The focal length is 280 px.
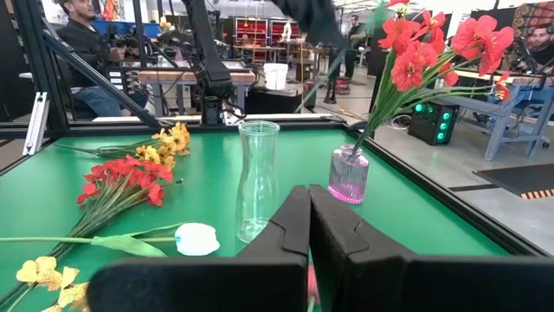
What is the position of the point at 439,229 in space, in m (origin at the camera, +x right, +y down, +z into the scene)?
(0.230, 0.105, 0.390)

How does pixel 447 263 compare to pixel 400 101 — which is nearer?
pixel 447 263

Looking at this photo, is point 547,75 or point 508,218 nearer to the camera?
point 508,218

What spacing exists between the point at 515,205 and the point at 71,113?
105.15 inches

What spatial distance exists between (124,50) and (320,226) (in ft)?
7.319

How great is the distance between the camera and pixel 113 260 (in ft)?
1.009

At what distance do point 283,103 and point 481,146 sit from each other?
2373mm

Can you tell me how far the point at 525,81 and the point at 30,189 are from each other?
11.454ft

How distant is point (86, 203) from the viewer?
1.316 feet

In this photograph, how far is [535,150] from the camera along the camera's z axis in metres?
2.985

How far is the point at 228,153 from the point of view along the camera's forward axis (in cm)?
60.2

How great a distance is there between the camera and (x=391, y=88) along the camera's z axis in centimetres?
34.0

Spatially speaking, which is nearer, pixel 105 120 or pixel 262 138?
pixel 262 138

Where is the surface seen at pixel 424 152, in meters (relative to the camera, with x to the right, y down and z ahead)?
(1.556, -0.012, 2.910)

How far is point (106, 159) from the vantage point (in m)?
0.550

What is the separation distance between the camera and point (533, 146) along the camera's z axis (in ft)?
9.466

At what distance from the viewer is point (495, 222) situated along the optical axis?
37.9cm
